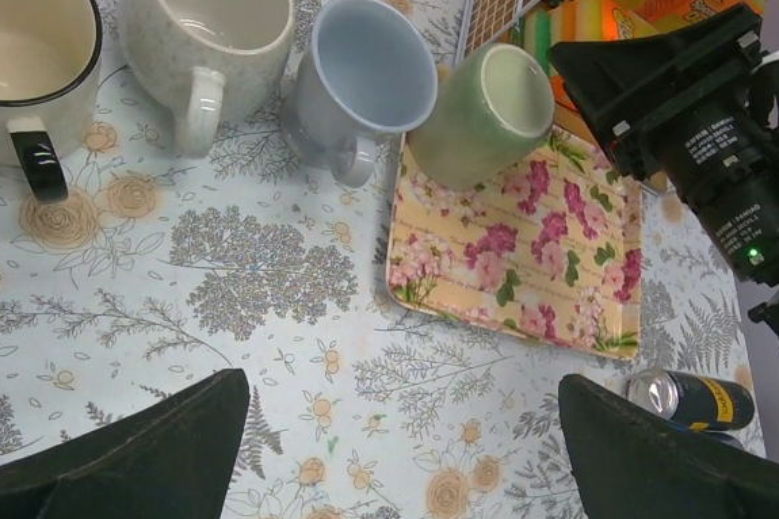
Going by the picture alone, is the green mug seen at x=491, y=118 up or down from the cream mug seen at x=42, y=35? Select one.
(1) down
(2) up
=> 1
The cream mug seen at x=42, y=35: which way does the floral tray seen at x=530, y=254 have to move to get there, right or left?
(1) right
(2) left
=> 2
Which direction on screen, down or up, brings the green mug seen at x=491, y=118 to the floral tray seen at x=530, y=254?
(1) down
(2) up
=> 1
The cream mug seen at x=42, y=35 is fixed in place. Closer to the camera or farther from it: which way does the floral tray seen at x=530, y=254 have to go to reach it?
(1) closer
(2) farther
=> 1
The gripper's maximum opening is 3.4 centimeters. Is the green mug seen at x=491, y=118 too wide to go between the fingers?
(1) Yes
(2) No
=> 1
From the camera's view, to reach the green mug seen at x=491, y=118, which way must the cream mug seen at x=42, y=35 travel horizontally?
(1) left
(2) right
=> 2
